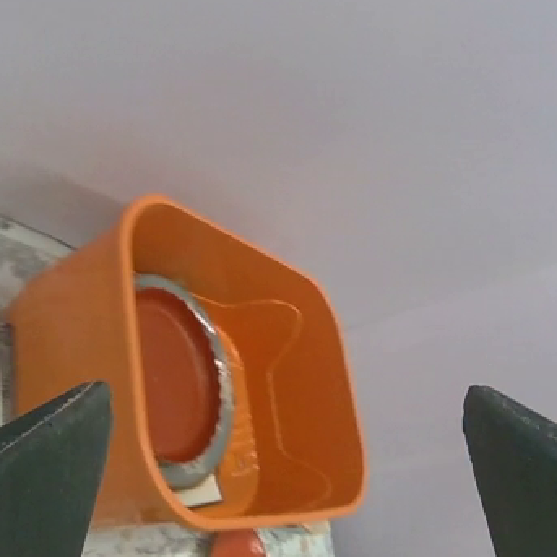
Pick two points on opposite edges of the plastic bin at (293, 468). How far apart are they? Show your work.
True span: about 26.9 cm
Edge pixels: (166, 200), (201, 528)
Apparent span = sqrt((201 - 166)^2 + (528 - 200)^2) = 330 px
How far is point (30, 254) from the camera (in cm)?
62.1
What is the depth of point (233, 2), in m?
0.426
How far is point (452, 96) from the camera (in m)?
0.561
